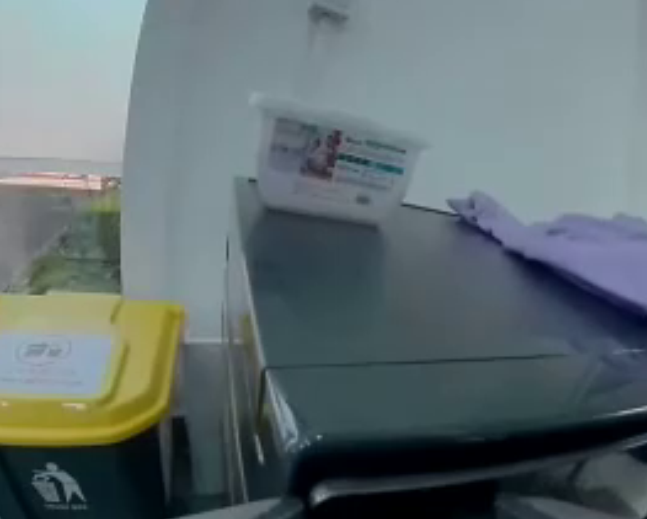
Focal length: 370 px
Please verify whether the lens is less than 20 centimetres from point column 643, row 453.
yes
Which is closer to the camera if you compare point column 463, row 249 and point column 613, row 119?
point column 463, row 249
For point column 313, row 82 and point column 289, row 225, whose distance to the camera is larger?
point column 313, row 82
